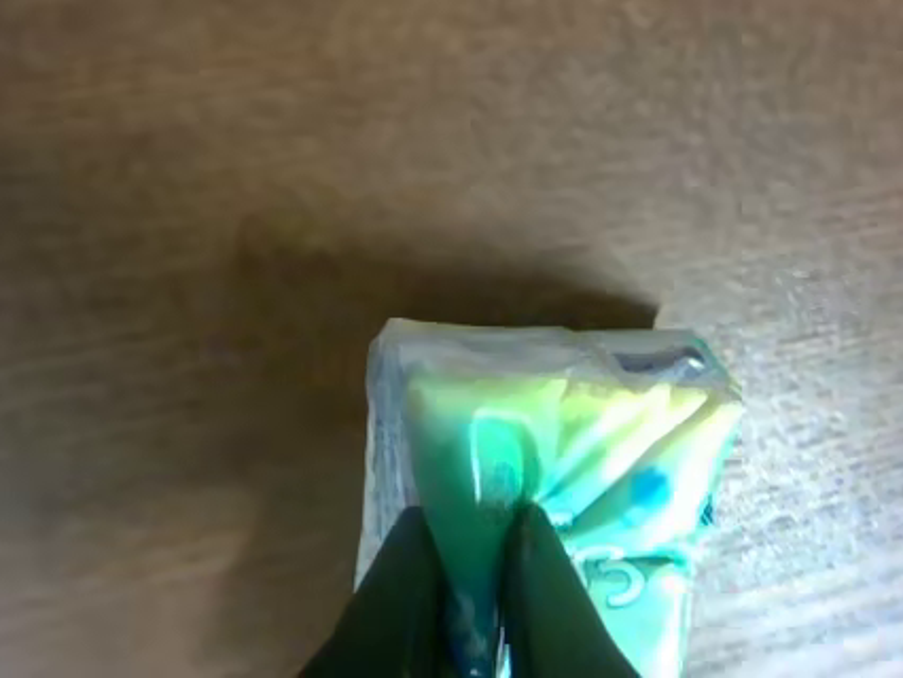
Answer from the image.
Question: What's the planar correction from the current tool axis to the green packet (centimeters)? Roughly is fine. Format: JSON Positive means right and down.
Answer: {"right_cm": 1, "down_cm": -2}

